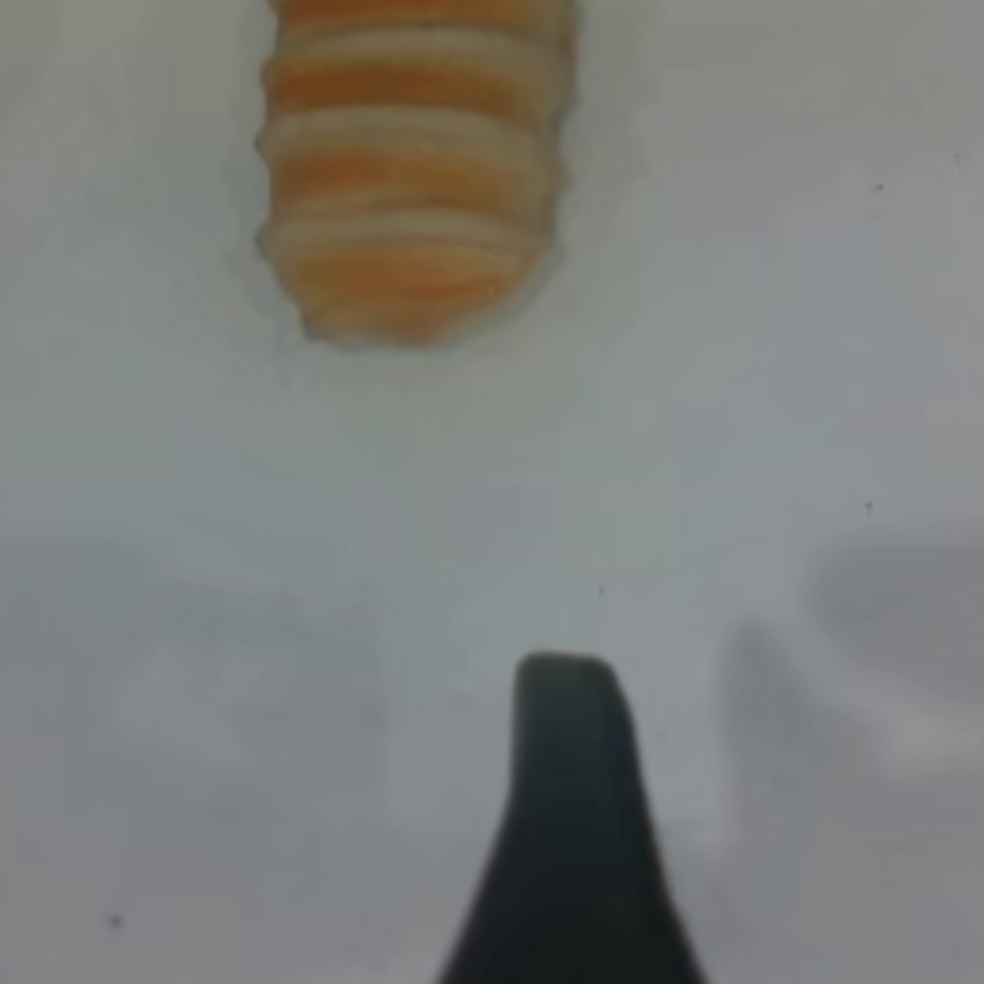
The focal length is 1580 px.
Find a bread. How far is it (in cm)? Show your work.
Location: (416, 37)
Endpoints: (276, 28), (571, 47)
Apparent size = √((571 − 276)² + (47 − 28)²) = 296 px
Real size ≈ 6.1 cm
Distance = focal length × real size / apparent size = 1580 × 6.1 / 296 = 32.6 cm
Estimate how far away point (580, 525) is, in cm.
32.8
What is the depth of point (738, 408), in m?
0.32
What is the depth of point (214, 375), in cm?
35.3
